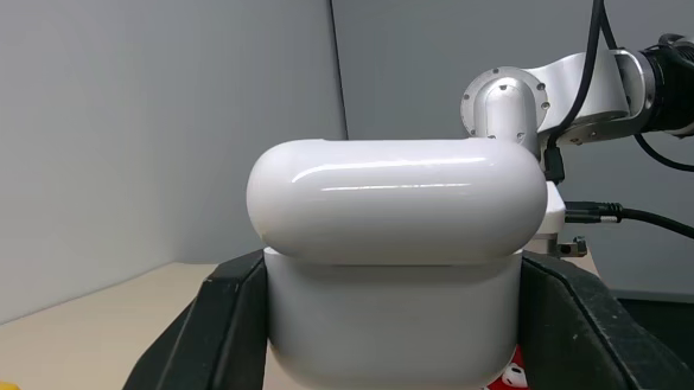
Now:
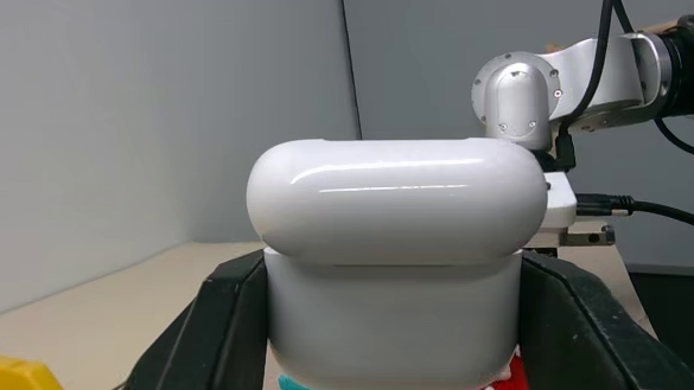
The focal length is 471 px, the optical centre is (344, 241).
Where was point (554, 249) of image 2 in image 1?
hidden
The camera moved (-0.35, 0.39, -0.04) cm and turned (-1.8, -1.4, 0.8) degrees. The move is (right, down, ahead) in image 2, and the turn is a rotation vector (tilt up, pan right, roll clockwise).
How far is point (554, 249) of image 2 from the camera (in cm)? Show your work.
In image 1: hidden, so can't triangulate
Estimated depth: about 30.4 cm
